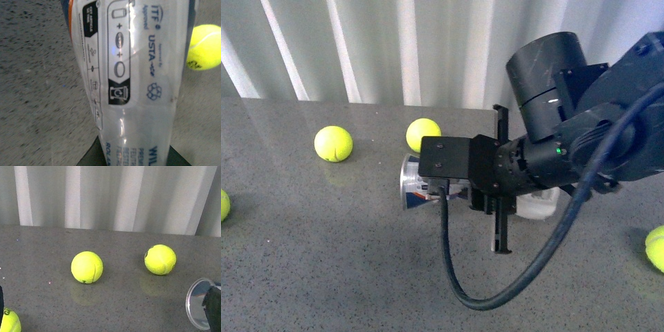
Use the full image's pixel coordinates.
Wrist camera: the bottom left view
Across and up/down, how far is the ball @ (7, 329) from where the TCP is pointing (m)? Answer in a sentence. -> Correction is 0.116 metres left and 0.221 metres down.
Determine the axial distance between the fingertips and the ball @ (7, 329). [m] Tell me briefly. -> About 0.176 metres, forward only.
